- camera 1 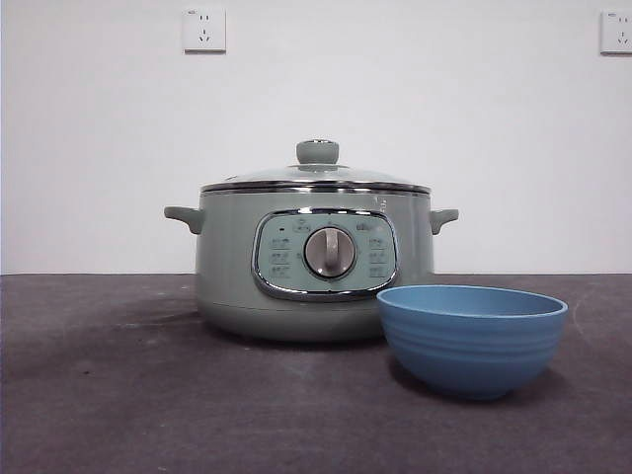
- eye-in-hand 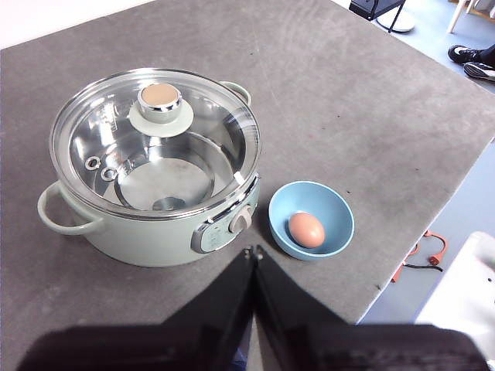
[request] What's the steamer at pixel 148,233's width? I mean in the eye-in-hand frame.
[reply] It's about 24.0 centimeters across.
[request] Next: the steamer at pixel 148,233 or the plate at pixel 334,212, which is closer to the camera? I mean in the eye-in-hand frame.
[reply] The steamer is nearer.
